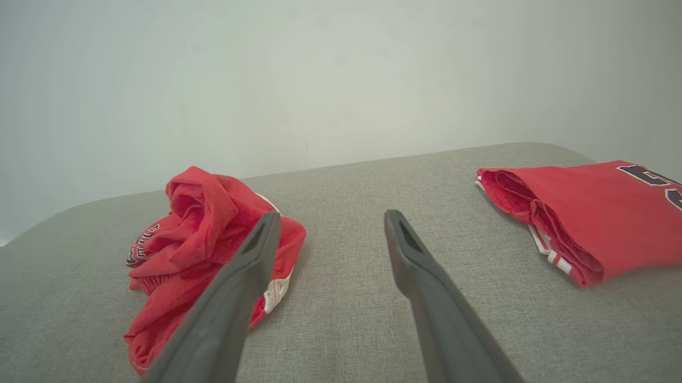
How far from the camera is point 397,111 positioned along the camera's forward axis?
602 millimetres

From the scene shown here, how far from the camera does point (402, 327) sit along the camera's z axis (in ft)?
0.644

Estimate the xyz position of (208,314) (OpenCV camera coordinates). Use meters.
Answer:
(-0.033, 0.026, 0.063)

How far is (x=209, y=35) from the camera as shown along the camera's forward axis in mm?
537

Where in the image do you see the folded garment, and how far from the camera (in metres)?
(586, 212), 0.219 metres

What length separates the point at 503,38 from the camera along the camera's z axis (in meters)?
0.524

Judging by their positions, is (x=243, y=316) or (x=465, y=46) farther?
(x=465, y=46)

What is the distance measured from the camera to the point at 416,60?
0.550 meters

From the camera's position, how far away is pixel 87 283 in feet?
0.931

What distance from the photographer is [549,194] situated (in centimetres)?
24.0

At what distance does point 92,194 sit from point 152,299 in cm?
78.7

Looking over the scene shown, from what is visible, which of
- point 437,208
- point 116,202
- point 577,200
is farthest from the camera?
point 116,202

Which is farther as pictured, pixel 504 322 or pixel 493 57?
pixel 493 57

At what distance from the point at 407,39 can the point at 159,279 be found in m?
0.597

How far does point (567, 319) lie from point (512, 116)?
0.563m

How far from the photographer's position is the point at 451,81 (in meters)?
0.568

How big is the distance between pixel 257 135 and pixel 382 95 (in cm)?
31.3

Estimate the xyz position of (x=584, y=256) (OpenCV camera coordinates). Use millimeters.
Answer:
(189, 36, 195)
